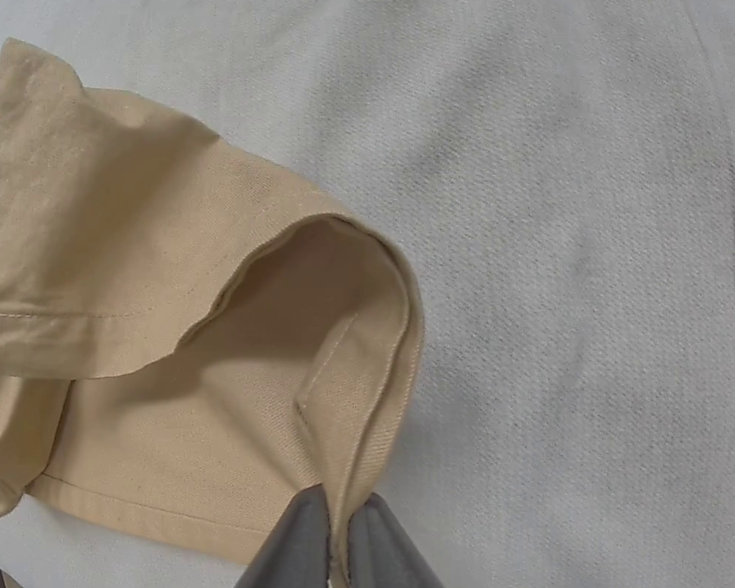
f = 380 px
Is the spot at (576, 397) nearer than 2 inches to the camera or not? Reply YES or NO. NO
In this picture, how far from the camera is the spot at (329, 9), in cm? About 15.2 centimetres.
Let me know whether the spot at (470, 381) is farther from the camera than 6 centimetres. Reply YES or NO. YES
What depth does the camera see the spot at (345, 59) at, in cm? Somewhere near 14.6 centimetres.
